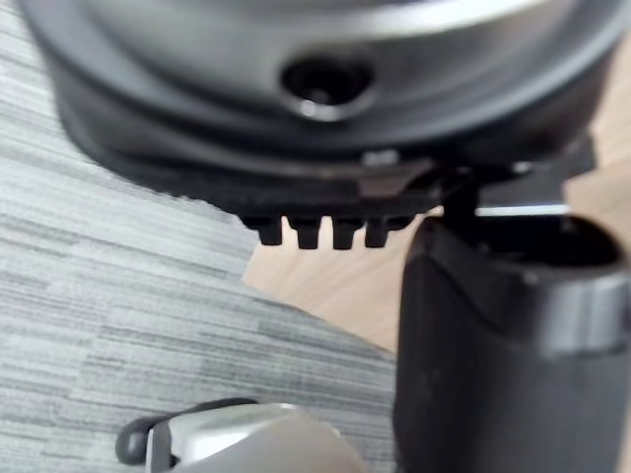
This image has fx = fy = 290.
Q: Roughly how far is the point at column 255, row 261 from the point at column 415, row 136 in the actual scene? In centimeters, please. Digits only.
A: 39.9
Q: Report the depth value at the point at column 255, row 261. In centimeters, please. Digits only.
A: 42.5
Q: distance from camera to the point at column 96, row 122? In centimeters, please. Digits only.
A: 4.3
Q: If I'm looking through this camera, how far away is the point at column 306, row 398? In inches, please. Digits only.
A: 20.7
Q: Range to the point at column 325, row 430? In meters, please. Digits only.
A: 0.165
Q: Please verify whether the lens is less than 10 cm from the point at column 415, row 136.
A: yes
